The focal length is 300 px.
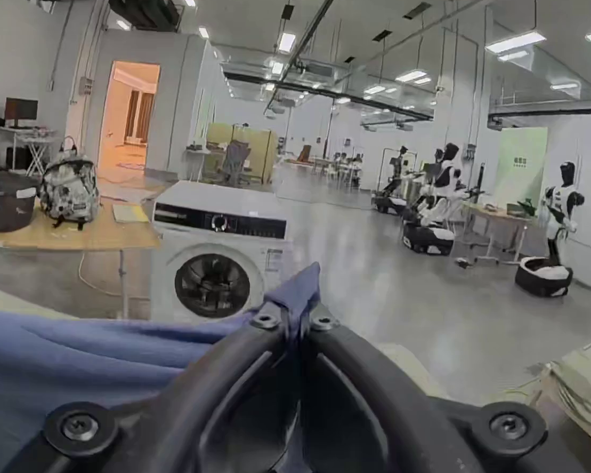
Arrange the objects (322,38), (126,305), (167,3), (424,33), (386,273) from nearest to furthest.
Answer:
(126,305) → (386,273) → (167,3) → (424,33) → (322,38)

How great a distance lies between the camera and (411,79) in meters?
6.417

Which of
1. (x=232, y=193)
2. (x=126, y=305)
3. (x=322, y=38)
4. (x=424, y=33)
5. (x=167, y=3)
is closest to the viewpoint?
(x=126, y=305)

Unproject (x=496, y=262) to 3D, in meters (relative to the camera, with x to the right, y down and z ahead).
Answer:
(2.940, 0.520, 3.870)

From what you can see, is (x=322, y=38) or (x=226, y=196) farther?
(x=322, y=38)

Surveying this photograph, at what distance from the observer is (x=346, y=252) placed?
12.263 ft

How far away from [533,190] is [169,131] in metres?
6.556

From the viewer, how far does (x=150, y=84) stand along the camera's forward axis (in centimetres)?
532.1

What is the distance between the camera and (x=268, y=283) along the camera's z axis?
139.2 centimetres

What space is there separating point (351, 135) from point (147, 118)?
475.9 centimetres

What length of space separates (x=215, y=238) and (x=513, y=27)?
7901mm

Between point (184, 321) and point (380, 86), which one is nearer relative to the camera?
point (184, 321)

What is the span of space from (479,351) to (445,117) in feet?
17.601

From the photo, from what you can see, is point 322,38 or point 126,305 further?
point 322,38

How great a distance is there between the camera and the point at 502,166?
4.260 m

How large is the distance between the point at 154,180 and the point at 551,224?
20.575 feet

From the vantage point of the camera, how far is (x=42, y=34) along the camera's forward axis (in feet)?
11.234

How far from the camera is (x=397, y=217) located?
6113 millimetres

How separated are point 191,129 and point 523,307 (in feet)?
20.549

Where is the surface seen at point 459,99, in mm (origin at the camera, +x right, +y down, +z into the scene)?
(3560, -2749, 5388)

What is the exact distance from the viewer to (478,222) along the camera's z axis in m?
5.251

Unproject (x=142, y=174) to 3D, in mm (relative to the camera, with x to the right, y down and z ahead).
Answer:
(-3126, -1149, 5584)

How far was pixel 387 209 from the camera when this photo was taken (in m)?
6.540
